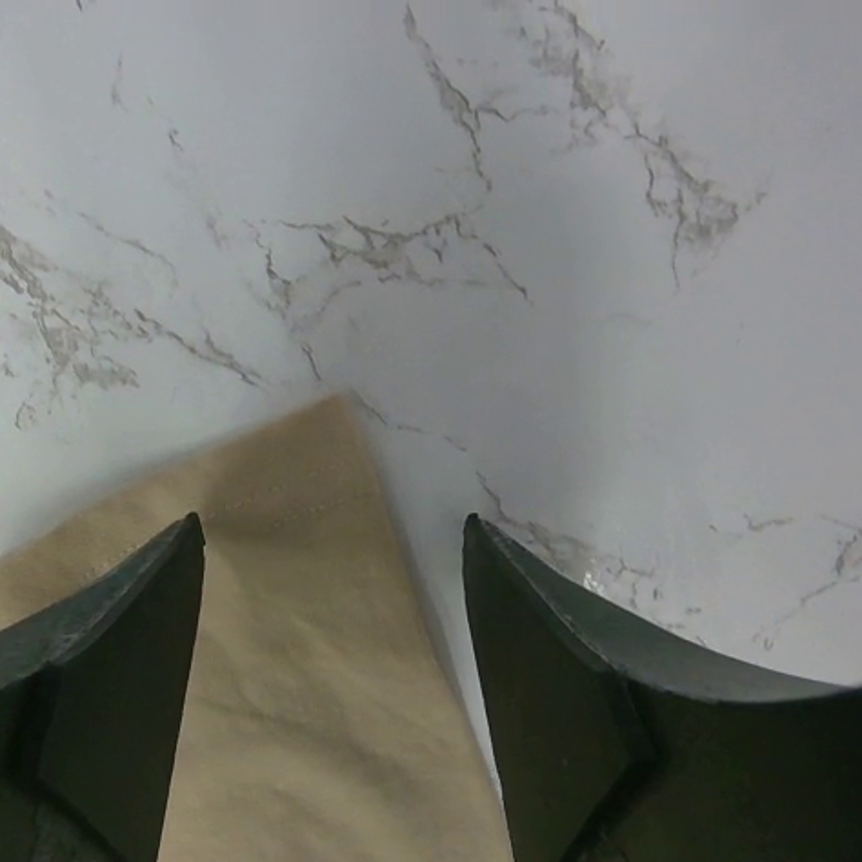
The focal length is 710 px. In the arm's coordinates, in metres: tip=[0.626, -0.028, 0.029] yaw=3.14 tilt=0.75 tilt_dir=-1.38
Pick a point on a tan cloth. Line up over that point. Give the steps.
Tan cloth: pixel (330, 755)
Where the gripper would land: (338, 527)
Gap right in the image ≈ -0.003 m
Gap up in the image ≈ -0.056 m
Image right, in the arm's axes = (cos(yaw), sin(yaw)) = (cos(3.14), sin(3.14)) = (-1.000, 0.002)
Image up, in the arm's axes = (-sin(yaw), cos(yaw)) = (-0.002, -1.000)
Move = gap right × image right + gap up × image up = -0.003 × (-1.000, 0.002) + (-0.056) × (-0.002, -1.000) = (0.003, 0.056) m
Goal = tip + move = (0.626, -0.028) + (0.003, 0.056) = (0.629, 0.028) m
Distance to move = √(0.003² + 0.056²) = 0.056 m
Lined up before moving (within 0.02 m)? 0.056 ≥ 0.02, so no
